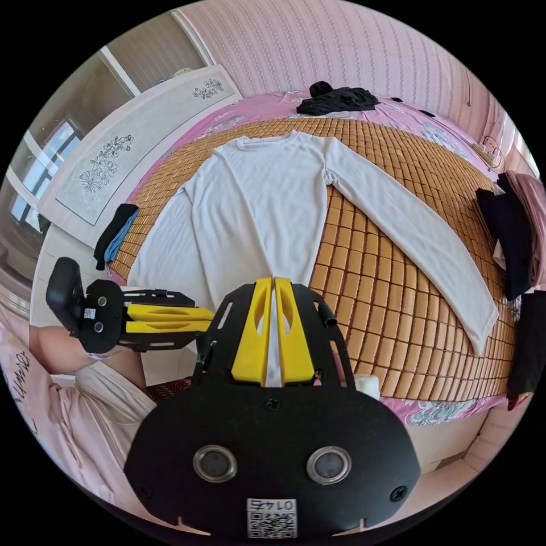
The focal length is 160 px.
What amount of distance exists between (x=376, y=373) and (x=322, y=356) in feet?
0.655

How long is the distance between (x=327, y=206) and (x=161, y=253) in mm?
426

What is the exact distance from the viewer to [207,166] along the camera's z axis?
1.533 feet

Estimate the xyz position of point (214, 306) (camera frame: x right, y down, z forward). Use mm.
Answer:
(-108, 51, 275)

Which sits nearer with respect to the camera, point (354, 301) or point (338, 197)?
point (354, 301)

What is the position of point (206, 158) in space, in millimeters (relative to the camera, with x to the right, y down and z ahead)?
(-280, -494, 518)

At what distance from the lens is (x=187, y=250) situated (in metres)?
0.339

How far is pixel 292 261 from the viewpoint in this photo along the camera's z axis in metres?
0.270

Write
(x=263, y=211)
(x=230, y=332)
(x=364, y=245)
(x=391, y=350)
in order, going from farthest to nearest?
(x=263, y=211) → (x=364, y=245) → (x=391, y=350) → (x=230, y=332)

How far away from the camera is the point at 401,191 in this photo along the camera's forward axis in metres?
0.264

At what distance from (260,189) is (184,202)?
254 mm

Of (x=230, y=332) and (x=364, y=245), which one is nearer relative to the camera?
(x=230, y=332)

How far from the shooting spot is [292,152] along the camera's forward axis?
389 mm

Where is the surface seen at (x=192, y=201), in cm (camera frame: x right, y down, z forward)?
(-24.2, -22.9, 40.5)

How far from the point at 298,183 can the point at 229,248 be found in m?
0.218

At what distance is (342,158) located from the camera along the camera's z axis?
13.27 inches

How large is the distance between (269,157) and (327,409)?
0.542 meters

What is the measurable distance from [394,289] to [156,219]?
0.691m

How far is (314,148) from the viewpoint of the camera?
37.5 centimetres

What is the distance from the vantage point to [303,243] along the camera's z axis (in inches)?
10.89

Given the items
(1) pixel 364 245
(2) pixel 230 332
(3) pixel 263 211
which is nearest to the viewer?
(2) pixel 230 332

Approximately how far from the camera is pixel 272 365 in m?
0.212

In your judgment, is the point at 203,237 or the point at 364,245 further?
the point at 203,237
